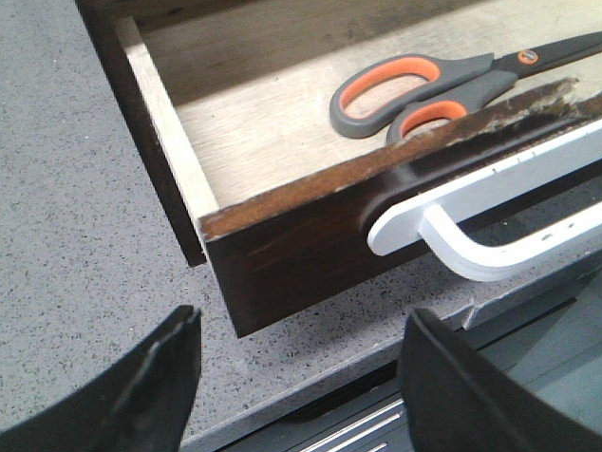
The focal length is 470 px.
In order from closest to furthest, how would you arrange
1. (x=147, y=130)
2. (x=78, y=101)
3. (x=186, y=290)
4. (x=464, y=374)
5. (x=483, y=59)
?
(x=464, y=374)
(x=147, y=130)
(x=483, y=59)
(x=186, y=290)
(x=78, y=101)

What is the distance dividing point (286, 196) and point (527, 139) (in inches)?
3.60

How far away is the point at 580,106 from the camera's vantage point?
17.5 cm

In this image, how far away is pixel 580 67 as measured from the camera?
289 millimetres

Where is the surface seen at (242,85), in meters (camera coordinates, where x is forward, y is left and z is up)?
(0.278, 0.035, 0.084)

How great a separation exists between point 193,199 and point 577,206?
0.318m

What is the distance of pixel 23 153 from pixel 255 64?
25.7cm

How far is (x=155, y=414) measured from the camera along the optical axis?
0.083m

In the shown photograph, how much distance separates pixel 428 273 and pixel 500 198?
0.159 meters

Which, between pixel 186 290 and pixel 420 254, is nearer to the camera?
pixel 420 254

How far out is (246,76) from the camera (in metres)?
0.282

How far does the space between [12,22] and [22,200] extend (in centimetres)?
28.6

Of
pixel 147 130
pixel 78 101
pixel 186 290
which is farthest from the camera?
pixel 78 101

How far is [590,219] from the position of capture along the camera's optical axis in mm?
163

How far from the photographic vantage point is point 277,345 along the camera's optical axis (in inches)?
12.20

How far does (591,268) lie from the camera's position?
36.4 cm

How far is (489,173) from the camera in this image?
0.164 metres

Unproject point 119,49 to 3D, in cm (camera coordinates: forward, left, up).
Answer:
(20.4, 8.0, 7.7)

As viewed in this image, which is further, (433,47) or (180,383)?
(433,47)

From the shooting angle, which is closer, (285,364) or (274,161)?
(274,161)

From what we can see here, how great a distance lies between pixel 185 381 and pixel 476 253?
10.2 centimetres

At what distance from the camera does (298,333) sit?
12.36 inches

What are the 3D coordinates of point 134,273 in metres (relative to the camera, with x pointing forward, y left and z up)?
(0.344, 0.121, -0.034)
